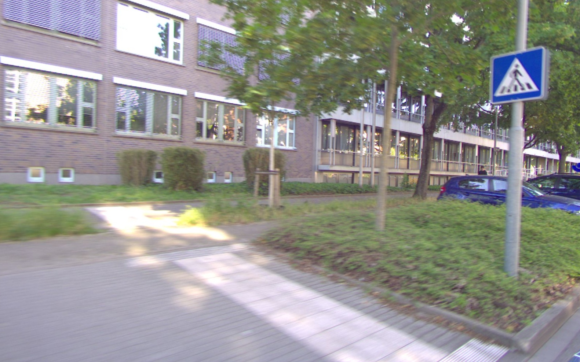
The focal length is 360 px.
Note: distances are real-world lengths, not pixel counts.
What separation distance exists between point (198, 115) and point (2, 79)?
25.6 feet

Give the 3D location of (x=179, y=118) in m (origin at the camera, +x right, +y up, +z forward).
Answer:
(-5.38, 2.94, 17.79)

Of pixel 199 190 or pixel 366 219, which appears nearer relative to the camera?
pixel 366 219

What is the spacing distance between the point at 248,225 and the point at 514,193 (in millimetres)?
7453

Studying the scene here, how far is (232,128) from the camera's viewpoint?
21931mm

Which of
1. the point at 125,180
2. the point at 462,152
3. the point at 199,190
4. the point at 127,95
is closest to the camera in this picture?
the point at 199,190

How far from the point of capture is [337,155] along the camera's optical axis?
1007 inches

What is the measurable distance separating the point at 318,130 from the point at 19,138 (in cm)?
1590

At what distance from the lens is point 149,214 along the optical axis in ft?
28.9

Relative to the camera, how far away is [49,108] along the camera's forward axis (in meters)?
14.3

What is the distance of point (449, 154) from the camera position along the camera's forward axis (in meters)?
36.5

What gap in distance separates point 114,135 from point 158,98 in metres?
2.67

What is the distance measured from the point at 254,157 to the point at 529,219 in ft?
31.4

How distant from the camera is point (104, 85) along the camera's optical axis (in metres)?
15.4

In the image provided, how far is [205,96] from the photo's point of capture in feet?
60.0

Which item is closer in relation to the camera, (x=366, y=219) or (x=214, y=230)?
(x=366, y=219)

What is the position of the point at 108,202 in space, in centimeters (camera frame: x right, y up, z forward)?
(-504, -57, 1021)

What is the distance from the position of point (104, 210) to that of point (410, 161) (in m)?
27.2

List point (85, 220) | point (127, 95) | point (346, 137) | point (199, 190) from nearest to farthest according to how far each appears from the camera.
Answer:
point (85, 220)
point (199, 190)
point (127, 95)
point (346, 137)

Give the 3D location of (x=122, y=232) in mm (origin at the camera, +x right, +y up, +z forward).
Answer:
(-3090, -905, 6778)

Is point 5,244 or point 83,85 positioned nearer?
point 5,244

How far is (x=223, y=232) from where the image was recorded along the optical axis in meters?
7.15

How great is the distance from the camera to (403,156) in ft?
102
